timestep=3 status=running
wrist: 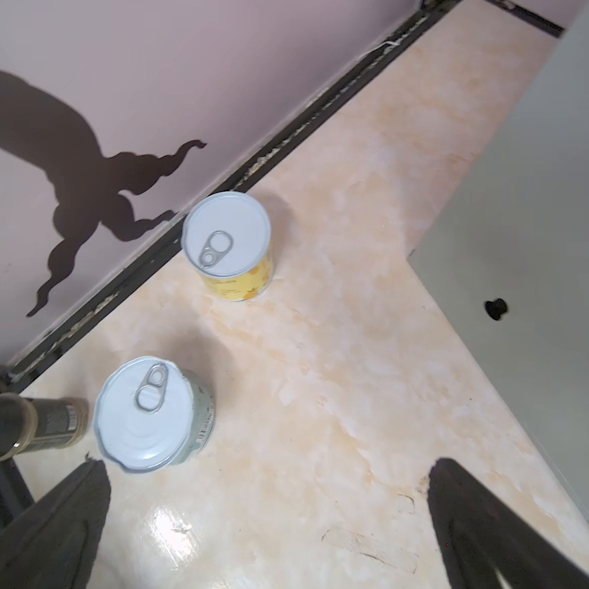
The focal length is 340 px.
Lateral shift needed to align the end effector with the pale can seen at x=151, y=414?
7.8 cm to the left or so.

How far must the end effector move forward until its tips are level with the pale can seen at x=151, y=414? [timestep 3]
Looks like 11.8 cm.

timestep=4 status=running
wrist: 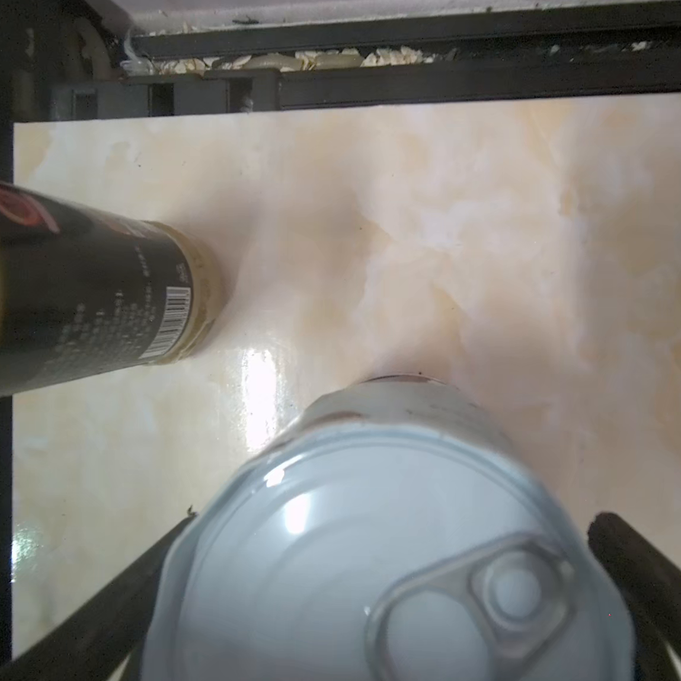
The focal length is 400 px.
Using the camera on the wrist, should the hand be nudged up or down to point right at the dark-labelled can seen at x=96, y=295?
That's a move up.

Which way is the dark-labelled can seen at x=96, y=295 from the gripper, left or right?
The dark-labelled can seen at x=96, y=295? left.

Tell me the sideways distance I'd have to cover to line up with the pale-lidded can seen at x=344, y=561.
Best guess: 0.8 cm to the left.

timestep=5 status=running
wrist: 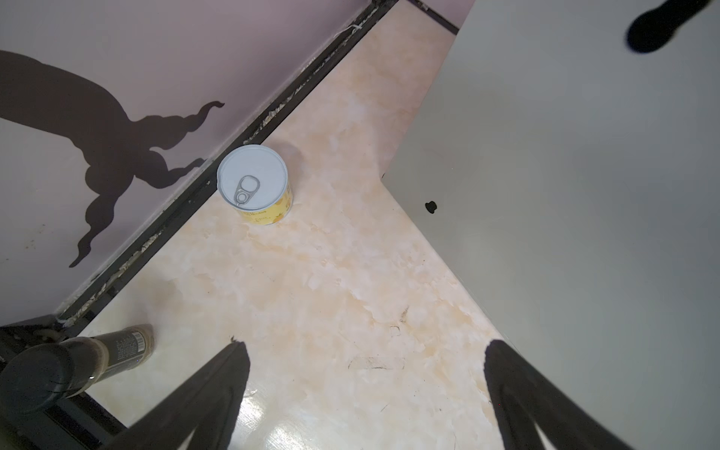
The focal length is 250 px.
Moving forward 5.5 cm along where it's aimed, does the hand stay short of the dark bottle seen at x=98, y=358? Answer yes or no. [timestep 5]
yes

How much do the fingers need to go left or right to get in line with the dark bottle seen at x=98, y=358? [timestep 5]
Best guess: 21.3 cm to the left.

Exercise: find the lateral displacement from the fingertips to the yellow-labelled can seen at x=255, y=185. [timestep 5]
Around 11.7 cm to the left.

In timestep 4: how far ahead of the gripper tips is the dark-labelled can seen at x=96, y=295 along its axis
The dark-labelled can seen at x=96, y=295: 0.9 cm.

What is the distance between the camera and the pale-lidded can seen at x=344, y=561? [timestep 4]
6.2 cm from the camera.

